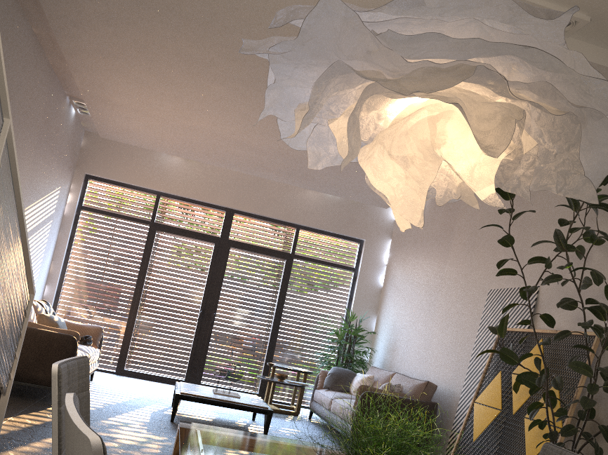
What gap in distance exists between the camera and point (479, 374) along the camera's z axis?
6.22 metres

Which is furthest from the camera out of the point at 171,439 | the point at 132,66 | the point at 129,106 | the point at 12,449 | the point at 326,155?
the point at 129,106

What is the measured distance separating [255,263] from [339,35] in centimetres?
881

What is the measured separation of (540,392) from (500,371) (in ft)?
2.43

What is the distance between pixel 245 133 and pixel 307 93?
19.7ft

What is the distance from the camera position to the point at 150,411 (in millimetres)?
6660

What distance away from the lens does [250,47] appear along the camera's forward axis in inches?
60.4

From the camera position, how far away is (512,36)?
4.71ft

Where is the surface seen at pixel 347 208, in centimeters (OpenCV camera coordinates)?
(73, -31, 1036)

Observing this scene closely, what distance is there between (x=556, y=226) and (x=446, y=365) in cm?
233

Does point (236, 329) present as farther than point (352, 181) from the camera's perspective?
Yes

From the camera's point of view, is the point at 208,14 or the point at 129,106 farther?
the point at 129,106

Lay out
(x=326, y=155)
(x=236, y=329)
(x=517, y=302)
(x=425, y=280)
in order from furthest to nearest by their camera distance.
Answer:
(x=236, y=329)
(x=425, y=280)
(x=517, y=302)
(x=326, y=155)

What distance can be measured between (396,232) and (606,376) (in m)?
6.68

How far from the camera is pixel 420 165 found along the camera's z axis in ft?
5.02

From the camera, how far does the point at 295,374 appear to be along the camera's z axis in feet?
32.8

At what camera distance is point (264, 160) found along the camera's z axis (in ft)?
28.9

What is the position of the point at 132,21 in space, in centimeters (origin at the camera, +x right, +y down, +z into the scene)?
(-144, -173, 537)

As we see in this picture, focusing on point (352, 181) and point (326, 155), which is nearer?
point (326, 155)

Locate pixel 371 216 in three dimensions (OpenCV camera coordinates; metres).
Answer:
(1.12, -0.18, 10.42)

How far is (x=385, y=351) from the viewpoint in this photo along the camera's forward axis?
938 centimetres

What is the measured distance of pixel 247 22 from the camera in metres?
4.97

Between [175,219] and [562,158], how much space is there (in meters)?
8.74
